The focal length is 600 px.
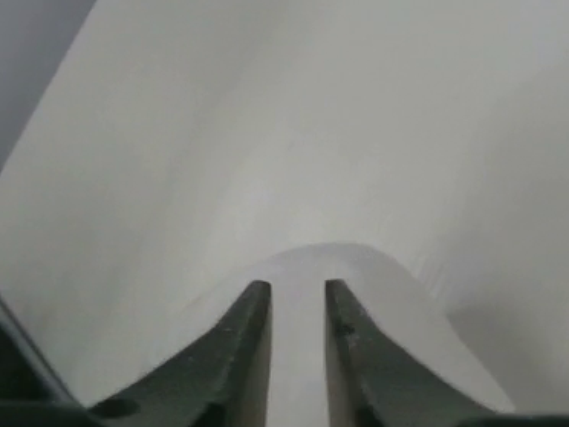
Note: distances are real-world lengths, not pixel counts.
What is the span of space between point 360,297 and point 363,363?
28.0 centimetres

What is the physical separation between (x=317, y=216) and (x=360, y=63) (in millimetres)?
116

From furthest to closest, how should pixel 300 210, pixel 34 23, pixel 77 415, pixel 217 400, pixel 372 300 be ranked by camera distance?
1. pixel 34 23
2. pixel 300 210
3. pixel 372 300
4. pixel 217 400
5. pixel 77 415

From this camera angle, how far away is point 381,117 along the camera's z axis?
1.342 feet

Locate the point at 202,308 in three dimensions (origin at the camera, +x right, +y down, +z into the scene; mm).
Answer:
(-59, 69, 441)

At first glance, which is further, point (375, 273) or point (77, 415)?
point (375, 273)

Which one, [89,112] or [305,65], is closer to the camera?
[305,65]

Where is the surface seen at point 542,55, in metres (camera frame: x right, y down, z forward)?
(0.156, -0.095, 0.354)

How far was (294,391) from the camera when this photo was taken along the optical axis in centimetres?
38.7

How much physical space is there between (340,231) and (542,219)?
0.13m

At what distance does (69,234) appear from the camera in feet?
1.89

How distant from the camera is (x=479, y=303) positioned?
1.105 feet

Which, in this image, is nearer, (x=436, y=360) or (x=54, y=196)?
(x=436, y=360)

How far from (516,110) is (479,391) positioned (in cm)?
16.6

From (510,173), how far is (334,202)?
0.12 m

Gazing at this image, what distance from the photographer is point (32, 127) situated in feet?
2.19

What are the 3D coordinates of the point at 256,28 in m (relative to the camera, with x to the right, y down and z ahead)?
(-0.023, -0.156, 0.505)

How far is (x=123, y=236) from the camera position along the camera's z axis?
530 mm

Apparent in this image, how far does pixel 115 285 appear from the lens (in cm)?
51.9

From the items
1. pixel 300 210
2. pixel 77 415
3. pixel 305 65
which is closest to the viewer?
pixel 77 415

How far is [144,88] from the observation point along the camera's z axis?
57.1 centimetres

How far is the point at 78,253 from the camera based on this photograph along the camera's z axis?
560 millimetres

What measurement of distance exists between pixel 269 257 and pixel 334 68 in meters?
0.15
